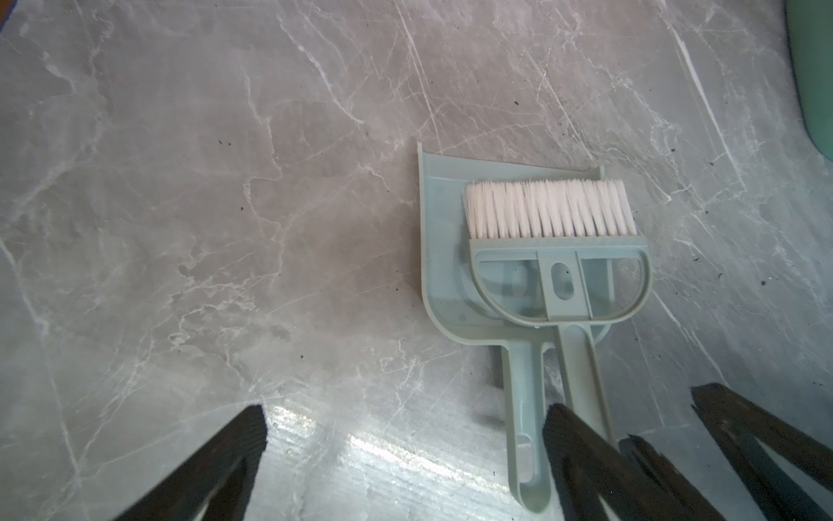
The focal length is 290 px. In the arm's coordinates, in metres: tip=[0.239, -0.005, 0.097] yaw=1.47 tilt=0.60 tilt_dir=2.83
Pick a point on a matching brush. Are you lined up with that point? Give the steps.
Matching brush: at (559, 275)
Going straight down, the gripper lands at: (383, 360)
Offset right in the picture ≈ 0.109 m
Offset up in the picture ≈ 0.049 m
Picture right, in the arm's axes = (cos(yaw), sin(yaw)) = (cos(1.47), sin(1.47)) = (0.101, 0.995)
Picture up, in the arm's axes = (-sin(yaw), cos(yaw)) = (-0.995, 0.101)
Move = offset right * picture right + offset up * picture up = 0.109 * (0.101, 0.995) + 0.049 * (-0.995, 0.101) = (-0.038, 0.113) m
Target = tip + move = (0.239, -0.005) + (-0.038, 0.113) = (0.201, 0.108) m
Length of the move = sqrt((-0.038)^2 + 0.113^2) = 0.119 m
Lined up (within 0.02 m)? 0.119 >= 0.02, so no
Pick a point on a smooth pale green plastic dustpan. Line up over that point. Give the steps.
Smooth pale green plastic dustpan: at (444, 252)
Going straight down, the gripper lands at: (383, 360)
Offset right in the picture ≈ 0.039 m
Offset up in the picture ≈ 0.063 m
Picture right, in the arm's axes = (cos(yaw), sin(yaw)) = (cos(1.47), sin(1.47)) = (0.101, 0.995)
Picture up, in the arm's axes = (-sin(yaw), cos(yaw)) = (-0.995, 0.101)
Move = offset right * picture right + offset up * picture up = 0.039 * (0.101, 0.995) + 0.063 * (-0.995, 0.101) = (-0.059, 0.045) m
Target = tip + move = (0.239, -0.005) + (-0.059, 0.045) = (0.180, 0.040) m
Length of the move = sqrt((-0.059)^2 + 0.045^2) = 0.074 m
Lined up before moving (within 0.02 m)? 0.074 >= 0.02, so no
